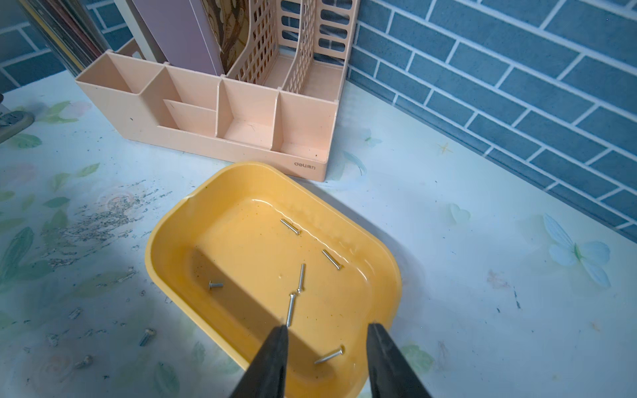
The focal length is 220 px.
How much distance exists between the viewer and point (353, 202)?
14.17 inches

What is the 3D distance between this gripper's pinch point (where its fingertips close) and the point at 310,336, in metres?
0.186

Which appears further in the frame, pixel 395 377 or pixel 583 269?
pixel 583 269

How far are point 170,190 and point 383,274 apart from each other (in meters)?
0.317

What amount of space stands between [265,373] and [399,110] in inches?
20.30

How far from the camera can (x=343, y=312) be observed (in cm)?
27.5

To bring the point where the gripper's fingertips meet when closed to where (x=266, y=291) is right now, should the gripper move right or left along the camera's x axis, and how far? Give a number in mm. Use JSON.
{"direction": "left", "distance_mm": 68}

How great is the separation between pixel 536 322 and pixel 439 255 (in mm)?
145

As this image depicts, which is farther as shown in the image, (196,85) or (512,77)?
(512,77)

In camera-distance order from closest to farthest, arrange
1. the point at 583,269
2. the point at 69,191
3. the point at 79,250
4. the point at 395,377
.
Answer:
the point at 395,377
the point at 79,250
the point at 69,191
the point at 583,269

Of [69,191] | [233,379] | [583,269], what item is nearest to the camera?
[233,379]

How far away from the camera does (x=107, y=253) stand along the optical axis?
0.908 ft

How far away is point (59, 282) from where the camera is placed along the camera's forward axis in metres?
0.256

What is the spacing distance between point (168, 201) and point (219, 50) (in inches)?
8.31

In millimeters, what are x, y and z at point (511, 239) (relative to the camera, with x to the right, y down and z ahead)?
(311, 51, 365)

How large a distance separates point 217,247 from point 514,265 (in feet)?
1.432

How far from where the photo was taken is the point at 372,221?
1.141 ft

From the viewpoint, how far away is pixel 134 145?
0.360 meters

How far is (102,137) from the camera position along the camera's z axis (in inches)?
14.17

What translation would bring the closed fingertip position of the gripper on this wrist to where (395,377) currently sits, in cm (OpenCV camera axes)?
(2.1, -0.4, -3.0)

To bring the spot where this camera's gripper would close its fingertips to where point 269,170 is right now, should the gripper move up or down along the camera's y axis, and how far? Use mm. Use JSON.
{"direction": "up", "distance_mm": 94}

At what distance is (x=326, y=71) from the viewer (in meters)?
0.527

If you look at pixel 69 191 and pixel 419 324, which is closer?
pixel 419 324

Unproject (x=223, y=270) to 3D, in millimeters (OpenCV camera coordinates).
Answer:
(-123, 76, 282)

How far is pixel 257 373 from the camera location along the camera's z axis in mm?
67

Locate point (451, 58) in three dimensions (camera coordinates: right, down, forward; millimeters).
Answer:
(233, -249, 403)

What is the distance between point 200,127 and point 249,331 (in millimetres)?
284
